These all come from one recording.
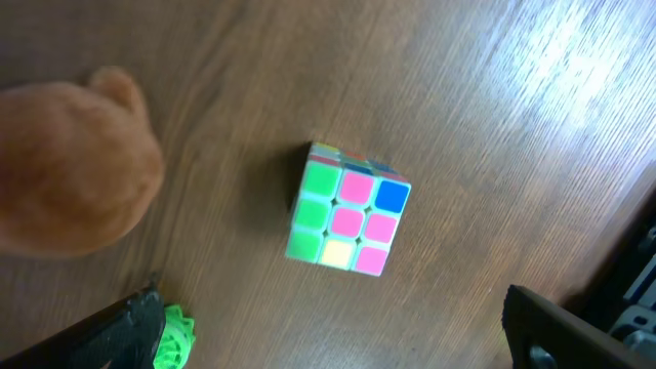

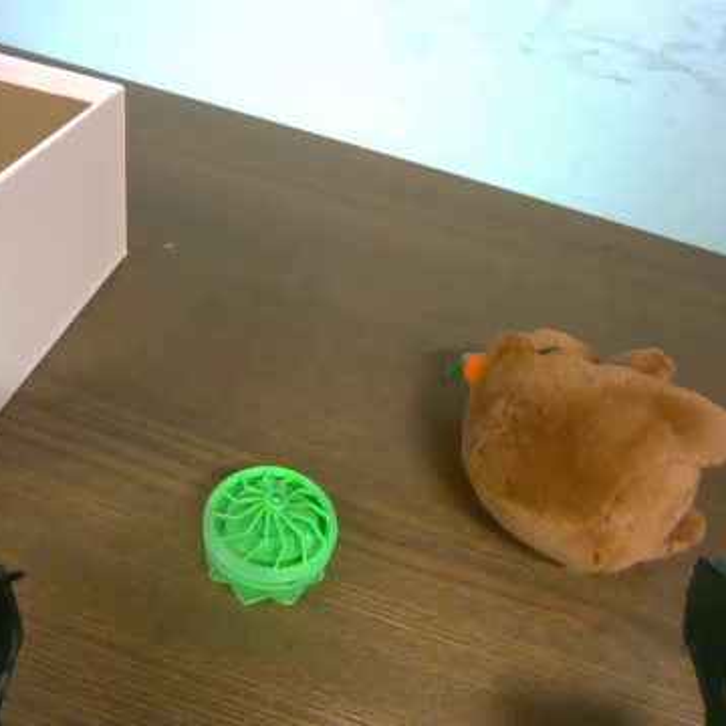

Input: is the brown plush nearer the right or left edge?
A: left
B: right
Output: B: right
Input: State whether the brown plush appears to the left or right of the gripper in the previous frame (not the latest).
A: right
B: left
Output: B: left
